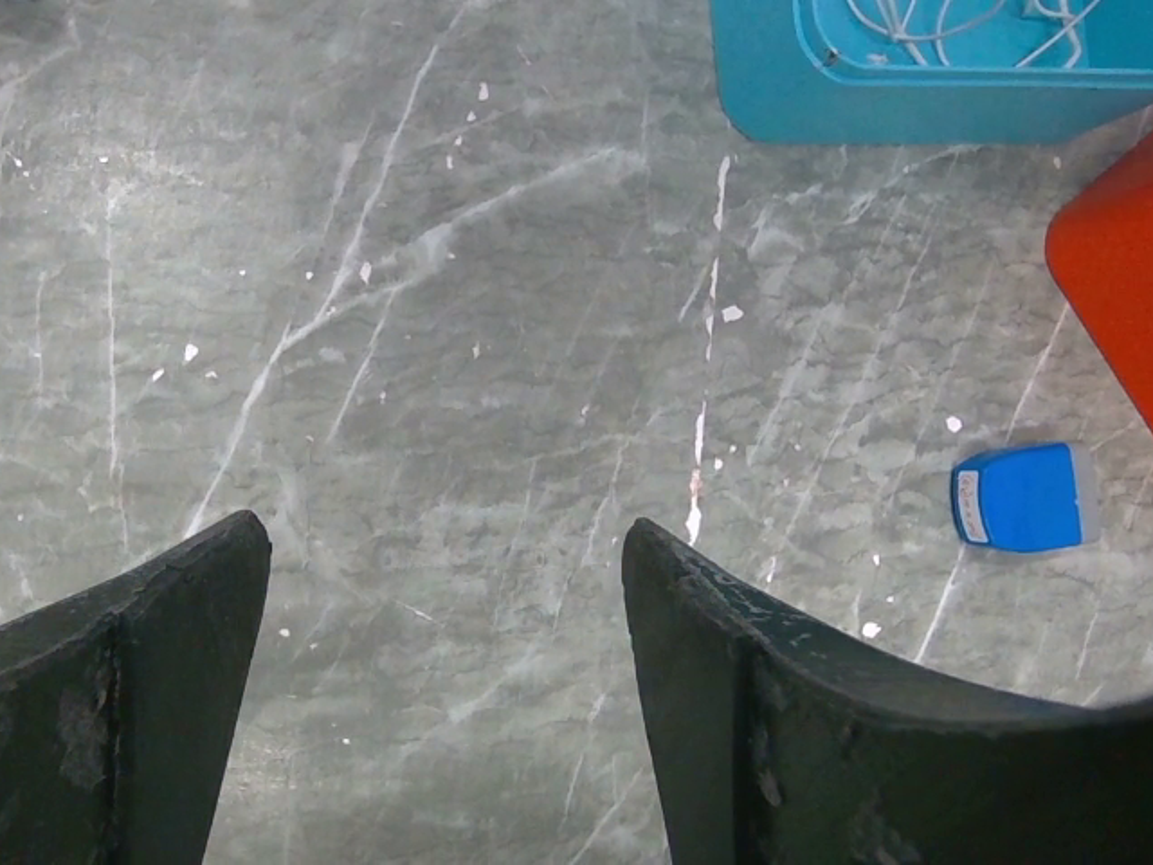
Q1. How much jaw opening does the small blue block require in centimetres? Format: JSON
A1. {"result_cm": 5.7}

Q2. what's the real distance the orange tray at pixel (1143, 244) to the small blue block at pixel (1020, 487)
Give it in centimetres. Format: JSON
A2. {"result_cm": 10.6}

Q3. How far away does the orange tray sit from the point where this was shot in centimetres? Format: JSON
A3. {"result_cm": 30.4}

